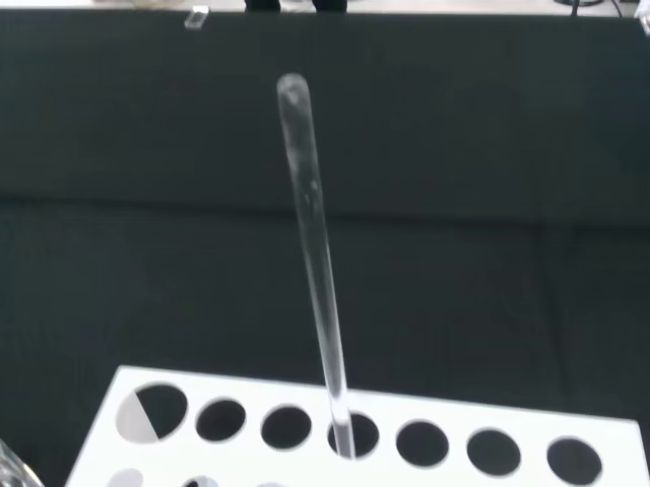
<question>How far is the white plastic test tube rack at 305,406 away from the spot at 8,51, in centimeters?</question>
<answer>60.4 cm</answer>
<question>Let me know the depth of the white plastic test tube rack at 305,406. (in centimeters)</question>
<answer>26.9 cm</answer>
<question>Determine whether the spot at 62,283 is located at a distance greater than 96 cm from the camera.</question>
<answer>no</answer>
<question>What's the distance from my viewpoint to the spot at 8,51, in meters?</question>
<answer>0.682 m</answer>
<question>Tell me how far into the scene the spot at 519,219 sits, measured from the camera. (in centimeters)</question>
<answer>47.0 cm</answer>
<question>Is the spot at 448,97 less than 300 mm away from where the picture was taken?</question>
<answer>no</answer>
